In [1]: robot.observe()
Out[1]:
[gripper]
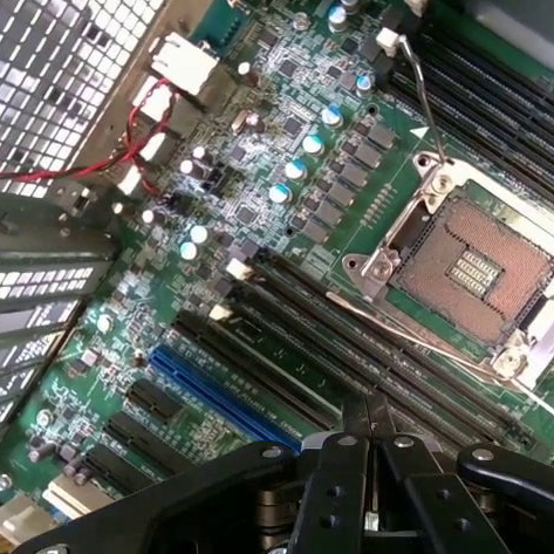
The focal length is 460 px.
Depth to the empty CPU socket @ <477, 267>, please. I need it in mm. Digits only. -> 207
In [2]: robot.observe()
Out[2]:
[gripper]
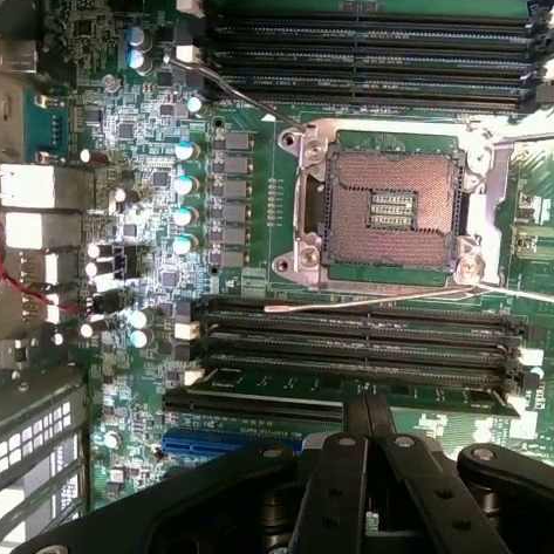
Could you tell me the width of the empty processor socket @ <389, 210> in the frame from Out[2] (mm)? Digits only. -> 59
